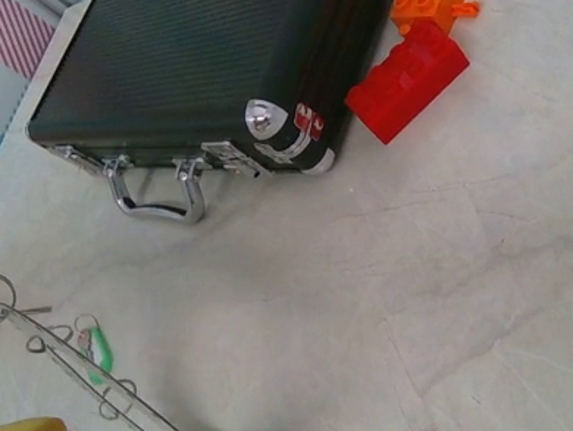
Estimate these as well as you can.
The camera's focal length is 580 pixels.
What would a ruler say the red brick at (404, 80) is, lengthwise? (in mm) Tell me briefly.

Around 64 mm long.

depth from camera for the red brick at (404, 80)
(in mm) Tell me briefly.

310 mm or so.

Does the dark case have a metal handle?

Yes, it does.

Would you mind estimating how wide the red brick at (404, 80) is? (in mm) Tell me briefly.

34 mm, roughly.

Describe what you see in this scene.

A black briefcase with silver fittings rests on a pale, marble-like surface, with a red toy block and an orange toy piece beside it. At the lower left there is a thin metal wire rack or frame, with a green clip-like item on a ring near it. A bit of something yellow shows at the bottom left corner.

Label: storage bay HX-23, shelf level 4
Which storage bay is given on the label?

The label gives storage bay HX-23.

